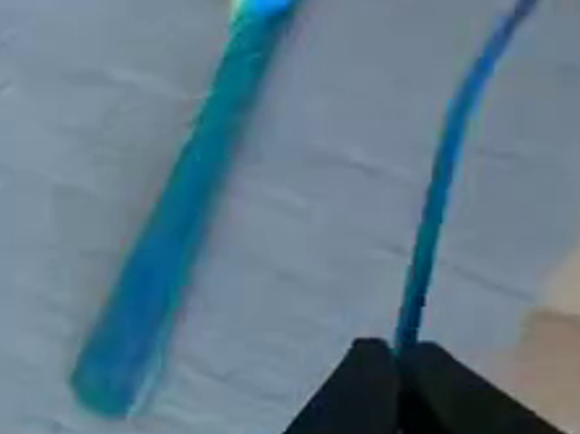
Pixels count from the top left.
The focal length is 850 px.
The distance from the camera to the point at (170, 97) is 0.18 meters.
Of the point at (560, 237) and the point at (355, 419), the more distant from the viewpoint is the point at (560, 237).
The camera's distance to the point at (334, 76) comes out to 0.17 meters.
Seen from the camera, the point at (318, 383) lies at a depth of 0.20 meters.
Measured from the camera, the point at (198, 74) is 0.18 meters away.
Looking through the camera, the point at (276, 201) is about 0.19 meters away.
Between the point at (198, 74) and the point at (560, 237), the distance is 0.08 meters.
